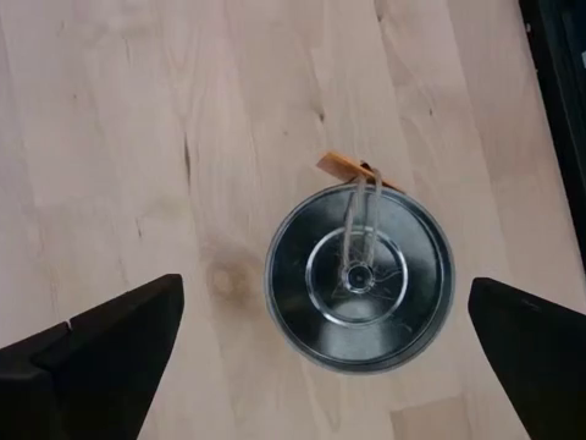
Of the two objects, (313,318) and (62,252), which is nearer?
(313,318)

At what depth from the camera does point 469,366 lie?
24.5 cm

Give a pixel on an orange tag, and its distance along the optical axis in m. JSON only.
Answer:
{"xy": [340, 165], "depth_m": 0.168}

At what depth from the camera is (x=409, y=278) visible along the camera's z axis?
161 mm

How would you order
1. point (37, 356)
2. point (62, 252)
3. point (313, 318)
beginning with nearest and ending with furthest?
point (37, 356), point (313, 318), point (62, 252)

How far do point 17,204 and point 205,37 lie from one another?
158 mm

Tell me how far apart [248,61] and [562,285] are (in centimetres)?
24.6

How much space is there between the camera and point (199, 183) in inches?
9.69

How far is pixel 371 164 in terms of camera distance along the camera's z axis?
0.251 meters

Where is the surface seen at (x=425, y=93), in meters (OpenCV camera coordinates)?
(0.085, -0.082, 0.256)

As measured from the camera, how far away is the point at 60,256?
240 mm

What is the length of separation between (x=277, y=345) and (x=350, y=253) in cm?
10.9

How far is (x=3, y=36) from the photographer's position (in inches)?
9.76

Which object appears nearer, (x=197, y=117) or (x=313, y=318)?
(x=313, y=318)

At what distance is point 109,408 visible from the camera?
7.2cm

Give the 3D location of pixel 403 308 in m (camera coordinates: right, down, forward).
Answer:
(0.045, 0.036, 0.162)

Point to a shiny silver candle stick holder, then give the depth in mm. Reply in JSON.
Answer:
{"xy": [358, 275], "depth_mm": 157}

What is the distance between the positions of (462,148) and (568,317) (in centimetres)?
19.5

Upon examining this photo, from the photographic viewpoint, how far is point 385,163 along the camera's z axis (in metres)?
0.252
